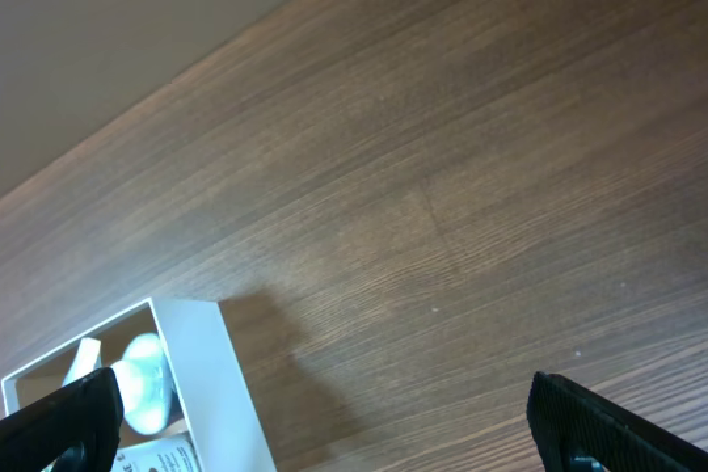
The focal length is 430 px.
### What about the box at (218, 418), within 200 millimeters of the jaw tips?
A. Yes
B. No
B. No

